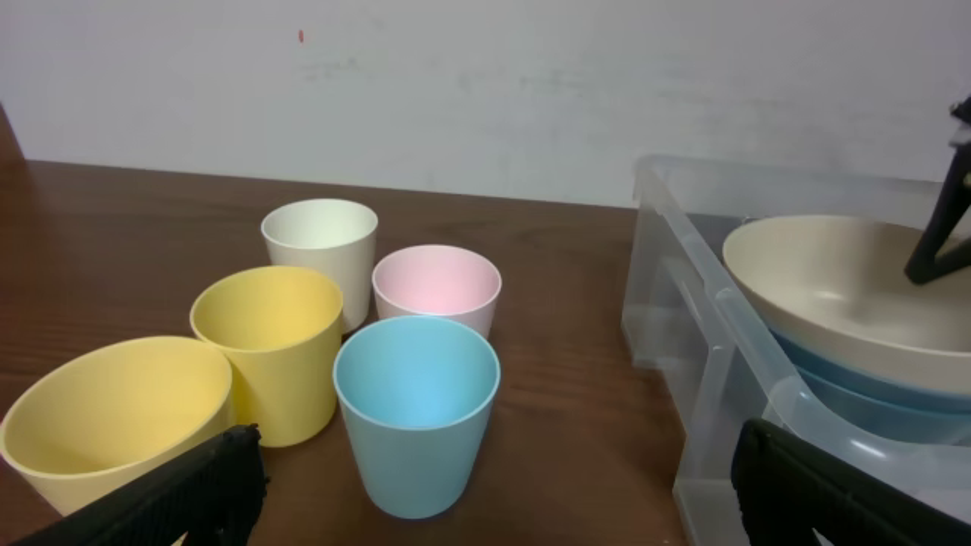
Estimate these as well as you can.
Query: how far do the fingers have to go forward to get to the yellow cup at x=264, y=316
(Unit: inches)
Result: The yellow cup at x=264, y=316: 7.2 in.
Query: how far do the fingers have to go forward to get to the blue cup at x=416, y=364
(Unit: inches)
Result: The blue cup at x=416, y=364: 6.0 in.
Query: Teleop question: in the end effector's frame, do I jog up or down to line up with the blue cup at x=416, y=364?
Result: To aim directly at the blue cup at x=416, y=364, the end effector must shift, in its own frame, down.
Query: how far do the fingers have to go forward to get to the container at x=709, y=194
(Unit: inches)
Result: The container at x=709, y=194: 11.4 in.
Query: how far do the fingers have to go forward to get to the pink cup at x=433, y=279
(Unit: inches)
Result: The pink cup at x=433, y=279: 9.0 in.
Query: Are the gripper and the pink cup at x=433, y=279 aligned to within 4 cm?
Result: no
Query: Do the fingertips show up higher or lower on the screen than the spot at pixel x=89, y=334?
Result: In the picture, the fingertips appear lower than the spot at pixel x=89, y=334.
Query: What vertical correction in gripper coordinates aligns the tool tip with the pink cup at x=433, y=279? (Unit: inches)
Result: The up/down offset of the pink cup at x=433, y=279 from the tool axis, in gripper coordinates, is 3.1 in down.
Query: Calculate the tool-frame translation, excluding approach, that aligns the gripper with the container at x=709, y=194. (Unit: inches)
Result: To center the container at x=709, y=194 on the tool axis, the gripper moves 6.5 in to the right and 1.5 in down.
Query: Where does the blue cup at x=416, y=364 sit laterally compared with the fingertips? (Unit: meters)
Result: Roughly 0.040 m to the left.
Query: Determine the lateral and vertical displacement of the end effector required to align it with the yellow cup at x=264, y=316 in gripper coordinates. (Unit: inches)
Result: Move 5.3 in to the left and 3.2 in down.
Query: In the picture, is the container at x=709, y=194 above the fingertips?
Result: Yes.
